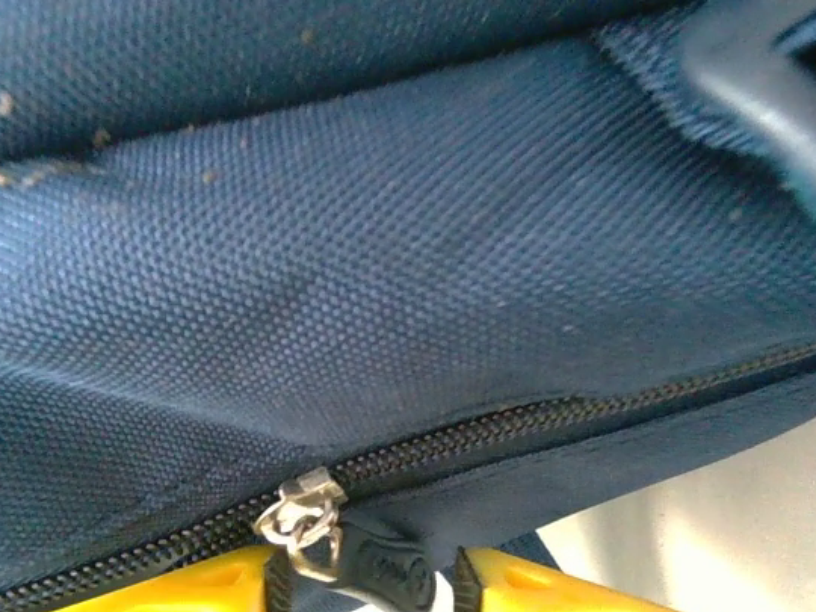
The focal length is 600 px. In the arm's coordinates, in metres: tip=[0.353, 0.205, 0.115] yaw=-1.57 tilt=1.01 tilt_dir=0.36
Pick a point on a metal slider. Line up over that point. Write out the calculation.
Metal slider: pixel (299, 514)
Spot straight below the gripper: (372, 575)
Error right in the picture ≈ -0.001 m
Error up in the picture ≈ 0.006 m
Picture right, in the arm's axes = (cos(yaw), sin(yaw)) = (cos(-1.57), sin(-1.57)) = (0.001, -1.000)
Picture up, in the arm's axes = (-sin(yaw), cos(yaw)) = (1.000, 0.001)
Move = error right × picture right + error up × picture up = -0.001 × (0.001, -1.000) + 0.006 × (1.000, 0.001) = (0.006, 0.001) m
Target = tip + move = (0.353, 0.205) + (0.006, 0.001) = (0.359, 0.206) m
Distance to move = √(0.006² + 0.001²) = 0.006 m
Lined up before moving (within 0.02 m)? 0.006 < 0.02, so yes
